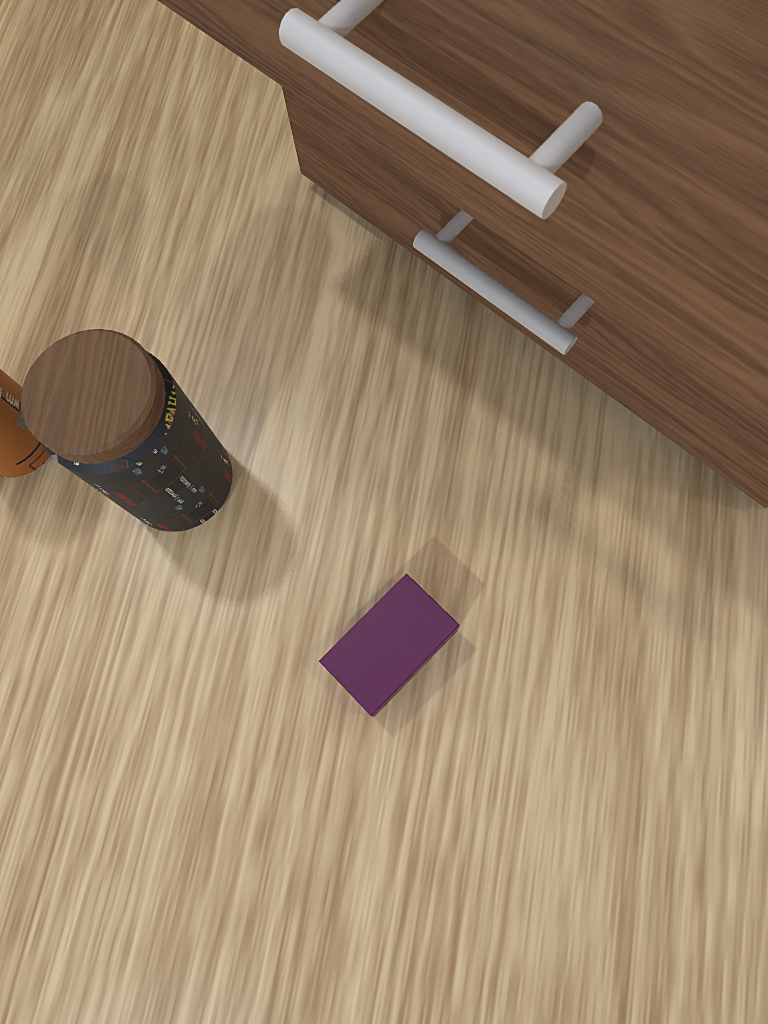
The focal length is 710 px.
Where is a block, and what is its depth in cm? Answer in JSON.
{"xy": [389, 645], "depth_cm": 38.1}
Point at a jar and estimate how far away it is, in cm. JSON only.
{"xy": [126, 429], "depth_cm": 31.2}
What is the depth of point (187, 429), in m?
0.354
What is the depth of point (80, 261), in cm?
49.4
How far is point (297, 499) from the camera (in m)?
0.437
